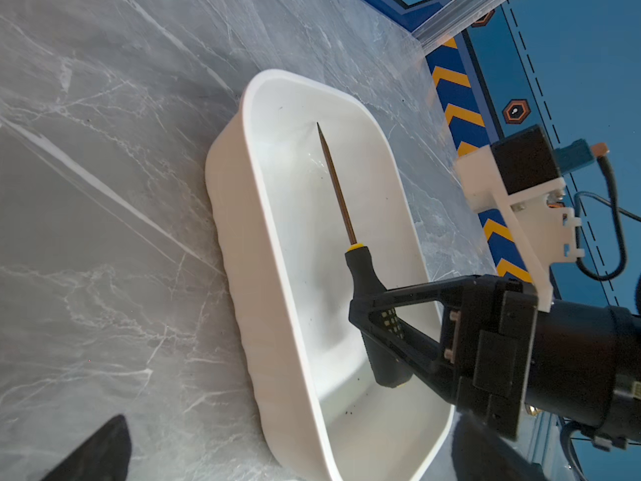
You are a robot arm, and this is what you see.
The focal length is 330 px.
Report the depth value at point (x=522, y=242).
A: 8.5 in
B: 17.0 in
A
Which would the camera see as farther away: point (x=8, y=425) or point (x=289, y=443)?
A: point (x=8, y=425)
B: point (x=289, y=443)
B
How far away does point (x=129, y=271) sit from the point where this was shot?
A: 30.0 in
B: 6.8 in
C: 11.2 in
D: 18.3 in
B
Compute the norm of the vector from point (x=77, y=154) to point (x=129, y=271).
A: 2.5 in
B: 1.3 in
A
Compute the depth of point (x=77, y=154) in camera coordinates.
A: 3.4 in
B: 26.4 in
C: 6.7 in
D: 13.3 in
C
